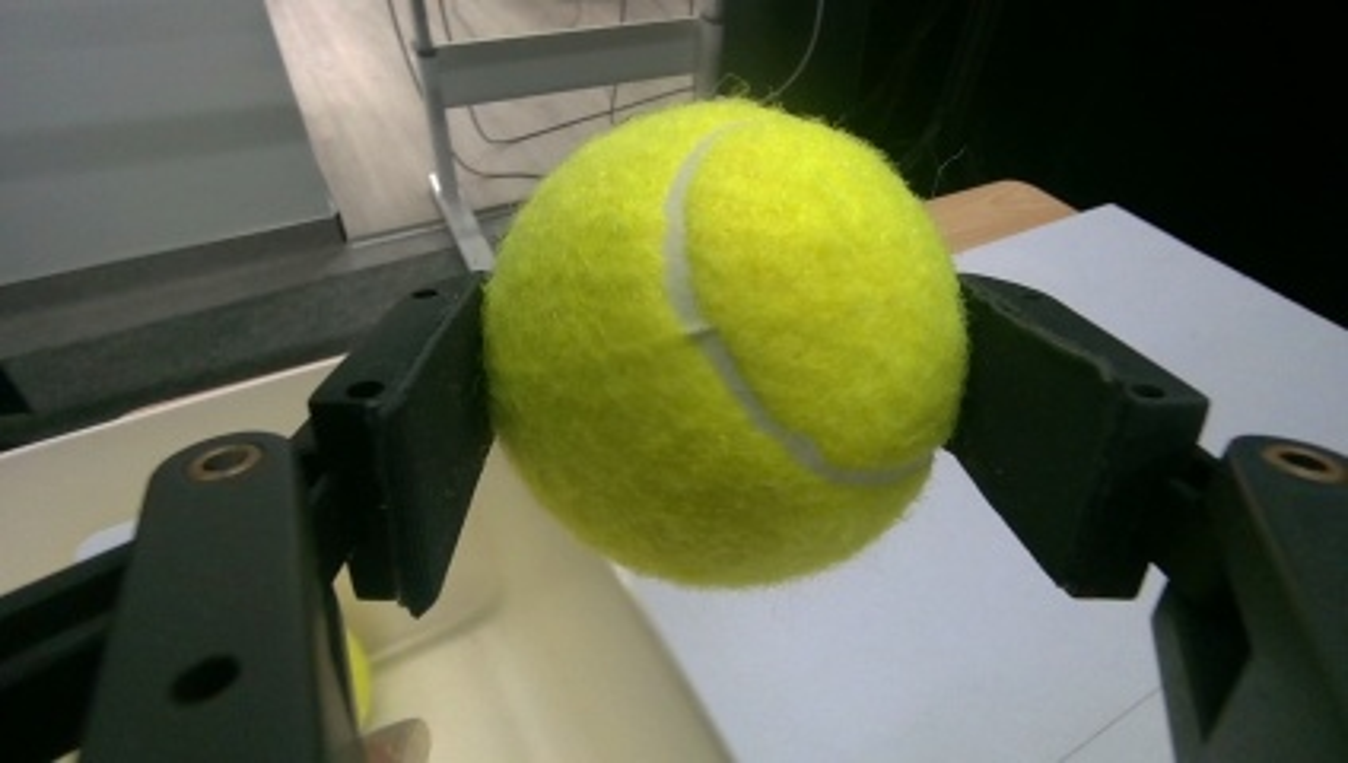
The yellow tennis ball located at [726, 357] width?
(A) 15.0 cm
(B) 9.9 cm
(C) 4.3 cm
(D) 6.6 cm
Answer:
D
